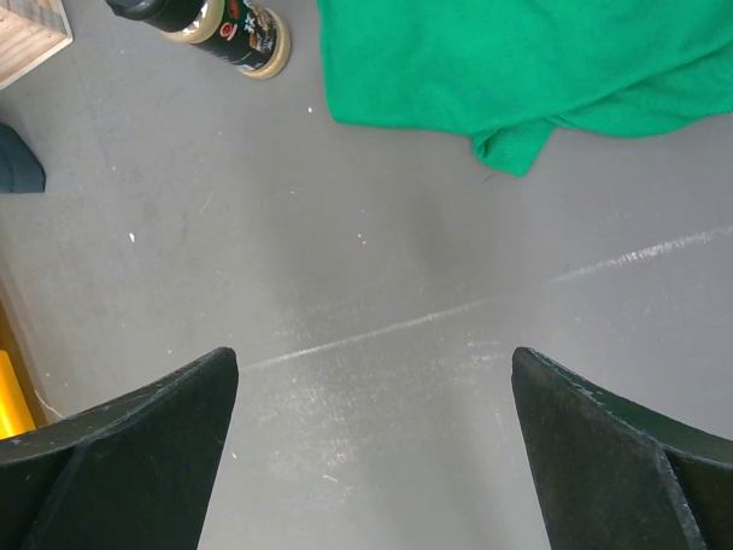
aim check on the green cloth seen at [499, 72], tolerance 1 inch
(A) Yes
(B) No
B
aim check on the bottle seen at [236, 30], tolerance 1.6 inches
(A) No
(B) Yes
A
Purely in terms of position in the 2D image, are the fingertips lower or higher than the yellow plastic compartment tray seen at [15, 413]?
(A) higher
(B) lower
A
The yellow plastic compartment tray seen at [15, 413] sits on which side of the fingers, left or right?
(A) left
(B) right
A
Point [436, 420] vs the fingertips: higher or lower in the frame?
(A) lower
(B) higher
A
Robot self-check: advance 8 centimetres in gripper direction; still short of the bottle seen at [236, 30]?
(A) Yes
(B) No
A
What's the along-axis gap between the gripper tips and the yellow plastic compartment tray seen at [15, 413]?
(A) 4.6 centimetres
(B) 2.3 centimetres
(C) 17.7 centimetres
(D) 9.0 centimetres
D
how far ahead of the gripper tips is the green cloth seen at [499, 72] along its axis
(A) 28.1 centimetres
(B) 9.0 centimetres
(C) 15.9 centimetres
C
